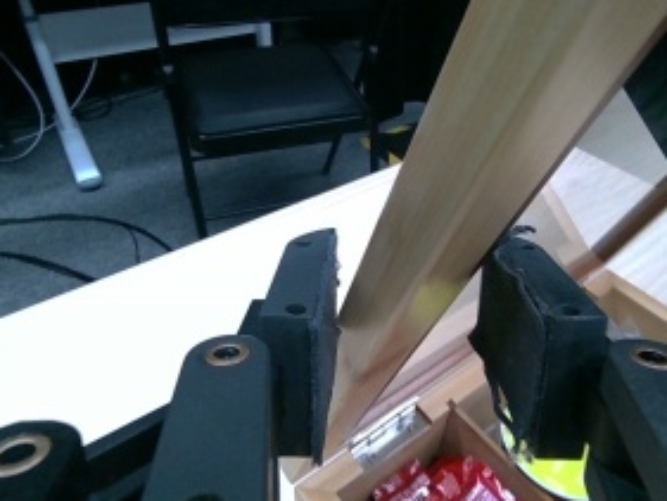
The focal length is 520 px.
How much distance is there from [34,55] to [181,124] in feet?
3.306

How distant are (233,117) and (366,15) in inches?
13.58

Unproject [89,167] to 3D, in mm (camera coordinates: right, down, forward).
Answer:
(-752, -258, 1641)

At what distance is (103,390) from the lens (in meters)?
0.332

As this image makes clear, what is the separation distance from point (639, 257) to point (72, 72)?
201.4 centimetres

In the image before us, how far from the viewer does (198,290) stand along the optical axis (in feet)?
1.313

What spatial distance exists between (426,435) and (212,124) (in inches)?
37.27

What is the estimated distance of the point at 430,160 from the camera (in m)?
0.075

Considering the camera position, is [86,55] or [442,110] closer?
[442,110]

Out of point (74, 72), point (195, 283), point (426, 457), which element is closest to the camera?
point (426, 457)

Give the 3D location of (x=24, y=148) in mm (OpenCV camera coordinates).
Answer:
(-1016, -338, 1766)

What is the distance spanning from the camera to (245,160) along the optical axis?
5.821ft

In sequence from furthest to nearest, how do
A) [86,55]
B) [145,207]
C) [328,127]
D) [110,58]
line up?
[110,58]
[86,55]
[145,207]
[328,127]

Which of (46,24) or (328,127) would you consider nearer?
(328,127)

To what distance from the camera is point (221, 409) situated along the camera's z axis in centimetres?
6.1

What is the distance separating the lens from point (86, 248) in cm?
141.3

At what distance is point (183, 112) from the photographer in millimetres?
1064

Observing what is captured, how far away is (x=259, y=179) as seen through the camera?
1.689m

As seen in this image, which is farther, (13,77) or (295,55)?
(13,77)

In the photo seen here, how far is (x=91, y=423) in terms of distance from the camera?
31.4cm

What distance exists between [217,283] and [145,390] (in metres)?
0.101

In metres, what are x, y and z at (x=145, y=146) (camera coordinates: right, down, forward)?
(-0.641, -0.361, 1.818)

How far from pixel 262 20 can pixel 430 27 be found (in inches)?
31.22
